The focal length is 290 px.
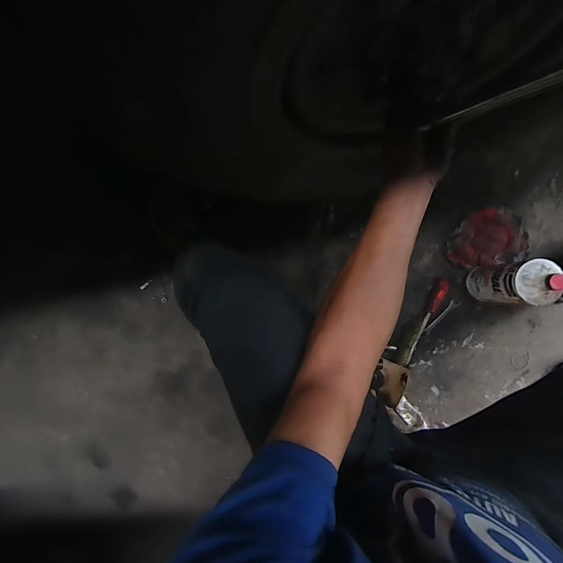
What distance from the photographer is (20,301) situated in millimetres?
562

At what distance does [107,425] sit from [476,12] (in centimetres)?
106.1

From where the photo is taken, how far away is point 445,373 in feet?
2.339

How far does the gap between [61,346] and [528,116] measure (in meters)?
1.260

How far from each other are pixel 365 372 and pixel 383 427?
0.147 metres

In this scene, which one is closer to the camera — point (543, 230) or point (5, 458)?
point (543, 230)

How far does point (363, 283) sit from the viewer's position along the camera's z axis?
32.3cm

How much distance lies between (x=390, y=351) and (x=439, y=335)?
13.2 cm

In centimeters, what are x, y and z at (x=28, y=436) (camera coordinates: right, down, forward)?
(-69.2, 42.5, 78.5)

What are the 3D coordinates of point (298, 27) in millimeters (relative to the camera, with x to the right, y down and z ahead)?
(15, -226, 255)

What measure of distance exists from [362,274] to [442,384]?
56.0cm

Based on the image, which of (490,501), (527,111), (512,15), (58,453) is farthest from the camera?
(58,453)

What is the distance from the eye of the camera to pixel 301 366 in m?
0.312

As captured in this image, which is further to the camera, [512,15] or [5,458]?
[5,458]

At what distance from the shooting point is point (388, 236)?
0.336 m

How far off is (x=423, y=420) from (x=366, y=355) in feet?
1.744

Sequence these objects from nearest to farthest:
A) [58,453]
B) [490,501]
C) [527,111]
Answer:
[490,501]
[527,111]
[58,453]

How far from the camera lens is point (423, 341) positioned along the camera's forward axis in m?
0.712

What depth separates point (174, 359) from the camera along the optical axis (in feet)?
2.512

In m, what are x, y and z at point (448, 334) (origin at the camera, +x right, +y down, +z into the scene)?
(0.418, 0.132, 0.716)

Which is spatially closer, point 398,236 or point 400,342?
point 398,236

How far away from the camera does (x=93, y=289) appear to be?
851mm

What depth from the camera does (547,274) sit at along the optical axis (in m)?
0.510
